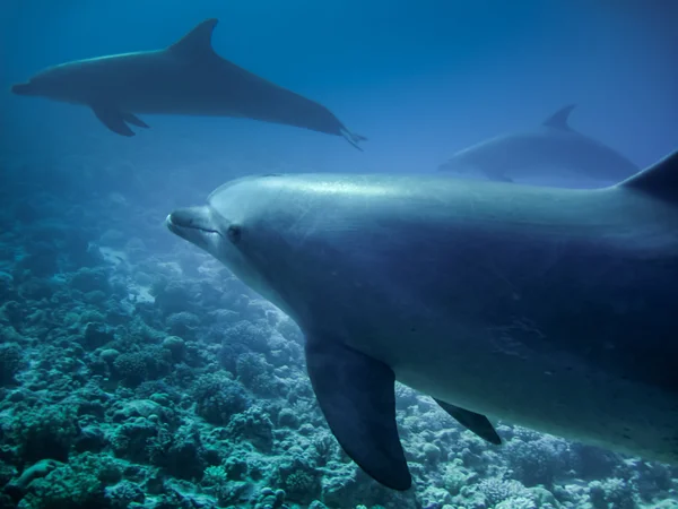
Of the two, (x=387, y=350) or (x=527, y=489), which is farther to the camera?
(x=527, y=489)

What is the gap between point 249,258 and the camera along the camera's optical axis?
9.48 feet

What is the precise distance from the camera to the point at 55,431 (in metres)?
3.91

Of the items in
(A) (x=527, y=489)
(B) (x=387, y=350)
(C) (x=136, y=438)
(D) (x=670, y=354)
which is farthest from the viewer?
(A) (x=527, y=489)

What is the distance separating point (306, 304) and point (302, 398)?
476 cm

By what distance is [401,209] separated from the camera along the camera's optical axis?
2441 mm

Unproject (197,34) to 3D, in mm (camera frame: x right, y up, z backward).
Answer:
(-3246, 5031, -8891)

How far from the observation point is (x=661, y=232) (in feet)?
6.64

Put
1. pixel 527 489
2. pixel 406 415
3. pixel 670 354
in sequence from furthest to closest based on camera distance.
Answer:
pixel 406 415
pixel 527 489
pixel 670 354

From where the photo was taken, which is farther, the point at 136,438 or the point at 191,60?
the point at 191,60

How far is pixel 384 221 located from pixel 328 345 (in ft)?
2.84

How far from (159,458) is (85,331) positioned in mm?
4203

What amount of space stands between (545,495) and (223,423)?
173 inches

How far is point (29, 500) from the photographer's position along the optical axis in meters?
3.15

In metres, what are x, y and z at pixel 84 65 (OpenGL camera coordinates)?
(-6.26, 4.65, -9.54)

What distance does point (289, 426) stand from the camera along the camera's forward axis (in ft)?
18.5

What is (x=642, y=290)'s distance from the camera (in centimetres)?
188

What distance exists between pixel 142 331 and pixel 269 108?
589cm

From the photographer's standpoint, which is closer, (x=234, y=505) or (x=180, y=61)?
(x=234, y=505)

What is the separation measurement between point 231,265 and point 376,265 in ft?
4.59

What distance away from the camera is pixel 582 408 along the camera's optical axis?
80.7 inches

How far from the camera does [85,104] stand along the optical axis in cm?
1035

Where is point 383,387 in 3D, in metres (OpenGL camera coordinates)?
(0.27, -0.81, -2.38)
